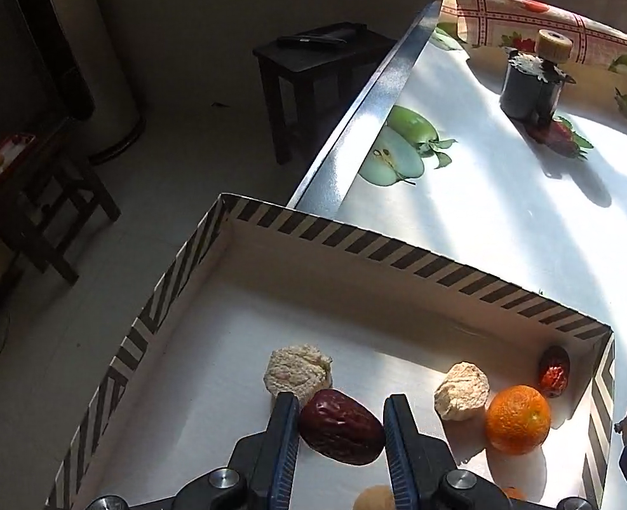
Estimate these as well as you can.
(1) What is the distance between pixel [393, 470] and pixel [601, 30], measured point to point (centimeters)?
Solution: 52.0 centimetres
(2) What is the distance between pixel [47, 398] and pixel [182, 154], measured point to point (centimeters)?
Solution: 107.6 centimetres
(3) What is the distance between pixel [472, 153] and pixel [624, 481], measured point to point (centimeters)?
Solution: 26.0 centimetres
